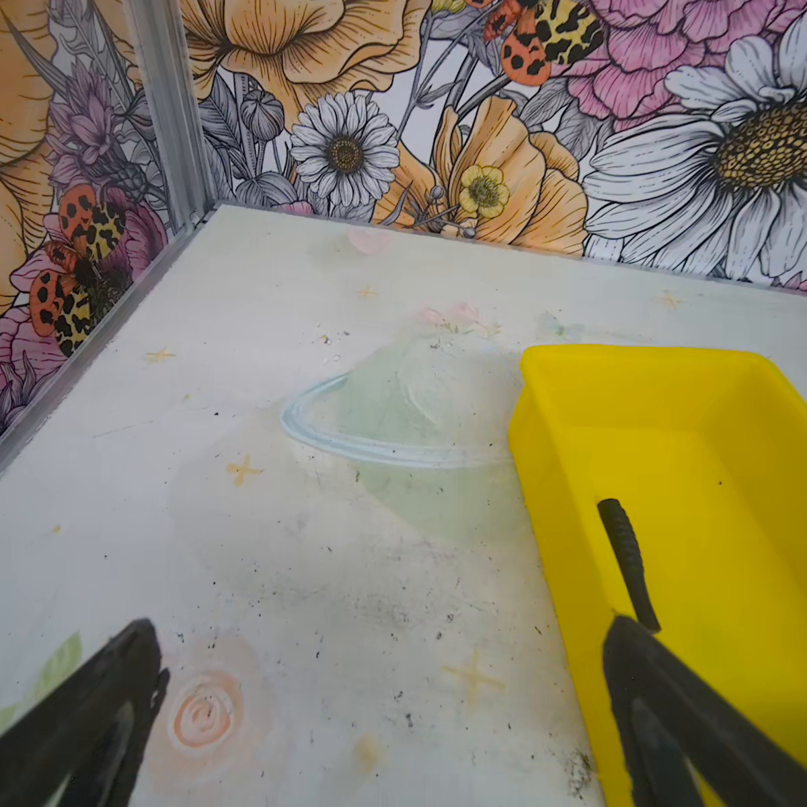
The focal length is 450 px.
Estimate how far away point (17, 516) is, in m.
0.281
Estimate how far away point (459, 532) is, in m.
0.295
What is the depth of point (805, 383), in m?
0.418
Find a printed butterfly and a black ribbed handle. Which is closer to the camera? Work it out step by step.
Printed butterfly: at (74, 295), depth ≈ 42.6 cm
Black ribbed handle: at (622, 525), depth ≈ 27.9 cm
Comparison: 27.9 < 42.6
Answer: black ribbed handle
